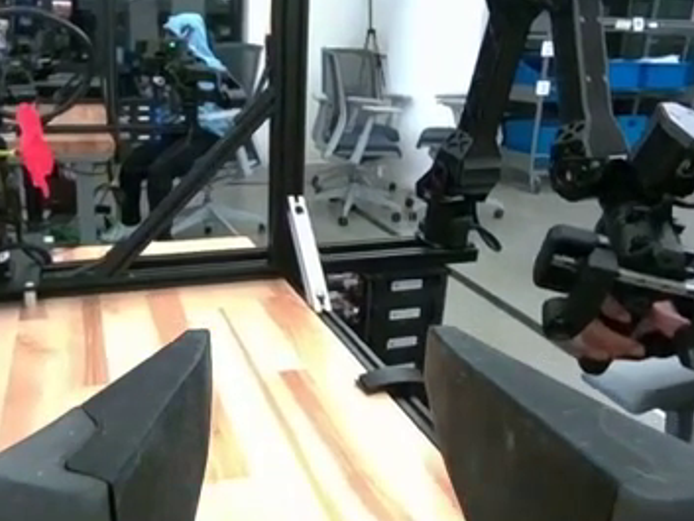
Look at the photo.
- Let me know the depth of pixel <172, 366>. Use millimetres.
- I'd say 85 mm.
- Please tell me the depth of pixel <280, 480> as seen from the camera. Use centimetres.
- About 44.5 cm from the camera.
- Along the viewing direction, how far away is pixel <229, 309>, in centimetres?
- About 71.6 cm from the camera.
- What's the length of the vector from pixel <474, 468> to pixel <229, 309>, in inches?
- The distance is about 25.4 in.
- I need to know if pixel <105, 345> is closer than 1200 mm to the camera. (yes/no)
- yes
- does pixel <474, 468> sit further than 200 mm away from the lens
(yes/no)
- no
